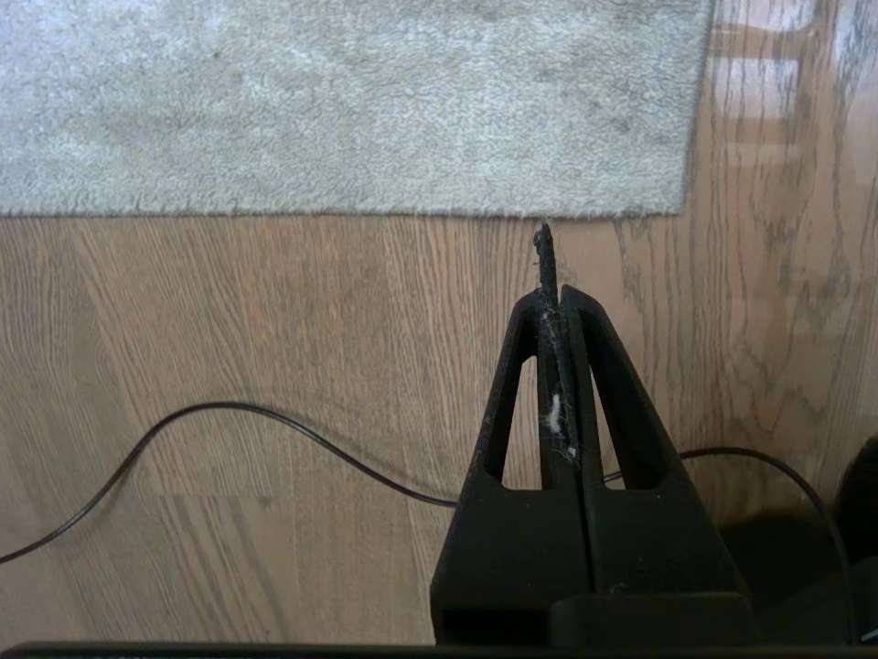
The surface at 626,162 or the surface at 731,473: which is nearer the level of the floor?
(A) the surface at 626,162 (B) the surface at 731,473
B
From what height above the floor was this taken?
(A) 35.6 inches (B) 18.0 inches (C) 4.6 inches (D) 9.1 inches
B
